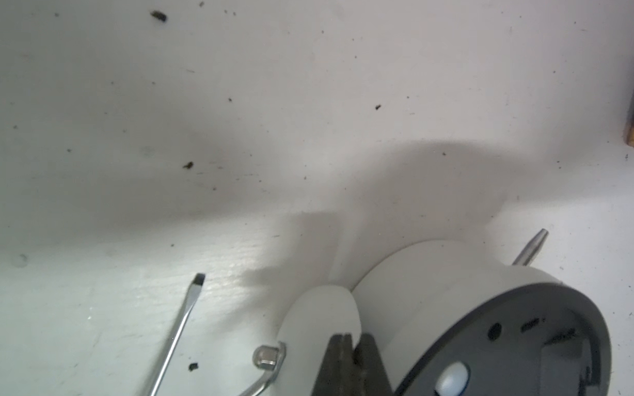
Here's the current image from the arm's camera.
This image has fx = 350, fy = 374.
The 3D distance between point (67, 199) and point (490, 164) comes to 16.4 centimetres.
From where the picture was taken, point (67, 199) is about 11.5 centimetres away.
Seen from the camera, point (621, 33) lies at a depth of 15.8 centimetres.
